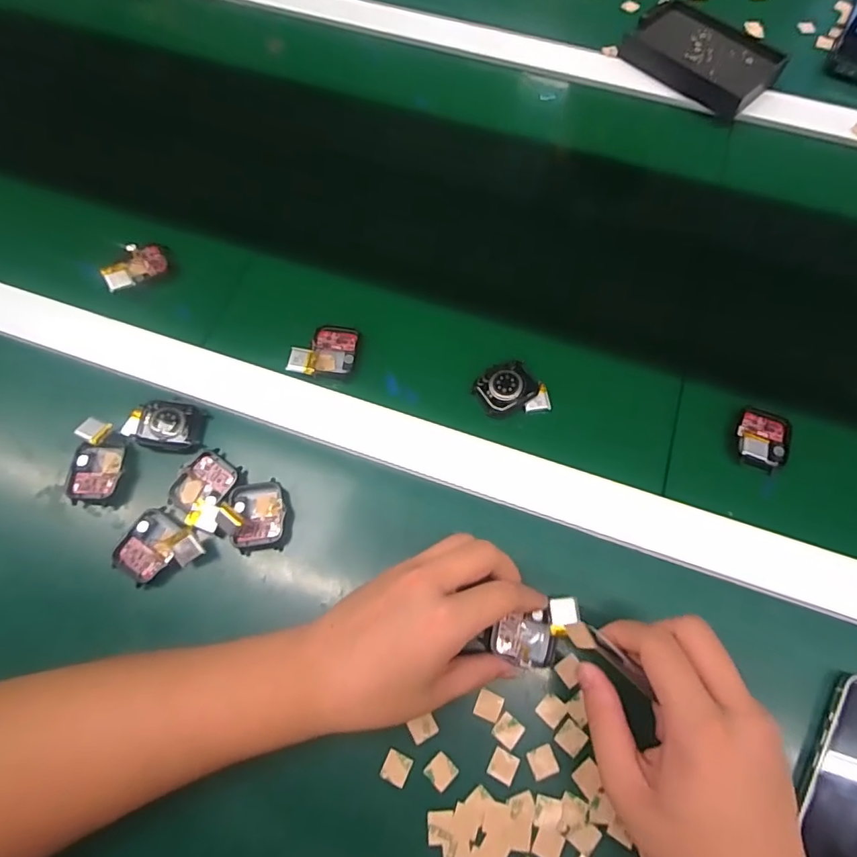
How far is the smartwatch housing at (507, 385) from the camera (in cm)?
38.4
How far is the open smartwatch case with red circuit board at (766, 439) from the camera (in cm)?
37.3
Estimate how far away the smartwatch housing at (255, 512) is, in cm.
34.9
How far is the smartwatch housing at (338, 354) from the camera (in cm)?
39.6
